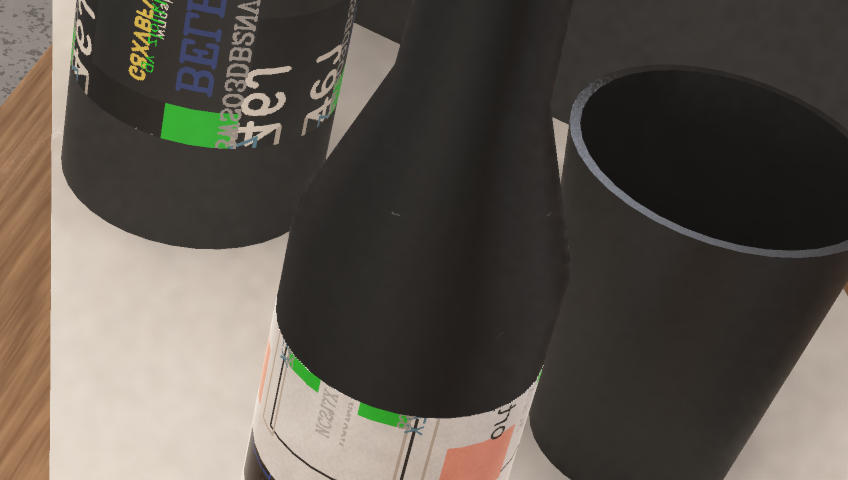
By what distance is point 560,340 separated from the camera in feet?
1.721

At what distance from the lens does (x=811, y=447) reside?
22.82 inches

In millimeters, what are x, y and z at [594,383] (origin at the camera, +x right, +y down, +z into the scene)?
(48, 40, 518)

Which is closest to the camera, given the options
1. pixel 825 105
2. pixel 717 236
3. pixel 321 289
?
pixel 321 289

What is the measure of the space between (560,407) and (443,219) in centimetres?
18.6

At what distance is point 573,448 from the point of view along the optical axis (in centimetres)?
53.8

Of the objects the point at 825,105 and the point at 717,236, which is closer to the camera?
the point at 717,236

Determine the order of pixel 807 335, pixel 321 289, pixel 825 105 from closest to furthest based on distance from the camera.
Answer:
pixel 321 289
pixel 807 335
pixel 825 105

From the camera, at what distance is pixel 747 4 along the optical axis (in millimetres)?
644

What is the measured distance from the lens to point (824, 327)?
0.632 m

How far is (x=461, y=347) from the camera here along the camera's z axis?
0.371m

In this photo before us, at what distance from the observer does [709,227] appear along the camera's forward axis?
1.844 ft

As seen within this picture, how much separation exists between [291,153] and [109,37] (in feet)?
0.226

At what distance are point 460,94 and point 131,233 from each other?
26.7 cm

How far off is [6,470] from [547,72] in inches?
8.83

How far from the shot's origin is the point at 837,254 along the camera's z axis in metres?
0.479

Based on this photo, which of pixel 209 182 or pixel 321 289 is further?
pixel 209 182

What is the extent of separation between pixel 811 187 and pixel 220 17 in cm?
18.0

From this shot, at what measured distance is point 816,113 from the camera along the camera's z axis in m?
0.533

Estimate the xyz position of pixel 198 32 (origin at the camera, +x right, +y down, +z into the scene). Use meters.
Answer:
(-0.067, -0.062, 0.549)

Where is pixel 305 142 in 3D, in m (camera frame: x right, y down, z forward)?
(-0.038, -0.031, 0.593)
